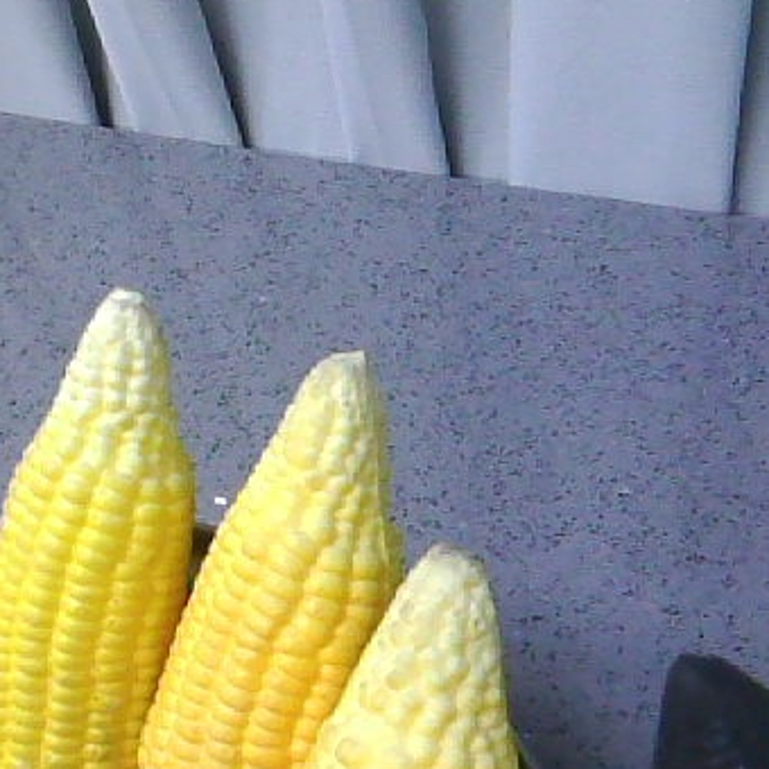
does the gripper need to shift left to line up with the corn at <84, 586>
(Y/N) Y.
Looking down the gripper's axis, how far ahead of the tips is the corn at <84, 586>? 9.5 centimeters.
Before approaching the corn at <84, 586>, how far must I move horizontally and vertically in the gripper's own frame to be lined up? Left by 4.5 centimeters, down by 3.1 centimeters.
